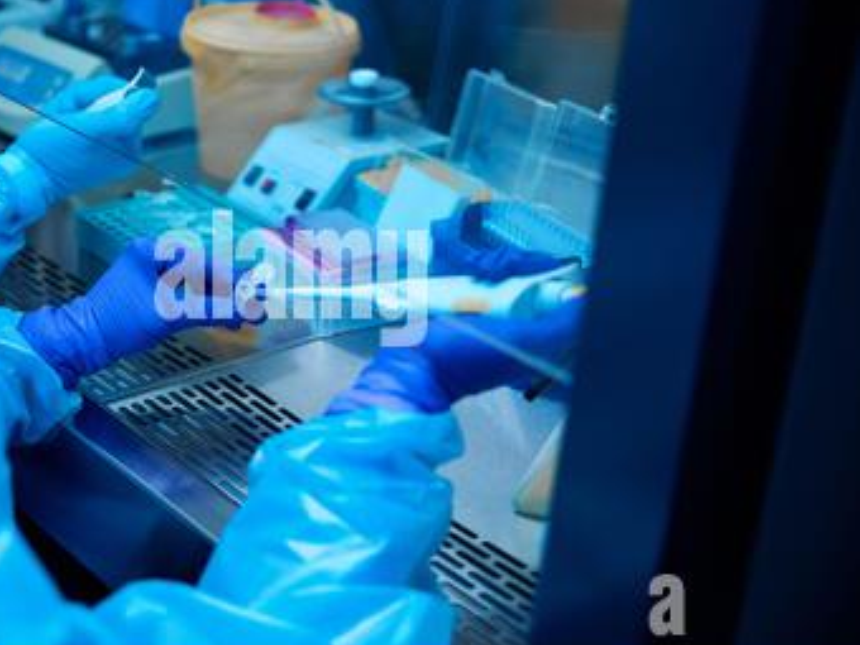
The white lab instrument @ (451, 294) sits 1.43 m from the camera.
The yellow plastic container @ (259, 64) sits 2.01 m from the camera.
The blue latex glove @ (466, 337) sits 1.42 m from the camera.
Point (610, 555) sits 1.30 m from the camera.
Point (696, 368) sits 1.25 m from the camera.
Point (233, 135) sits 2.03 m from the camera.
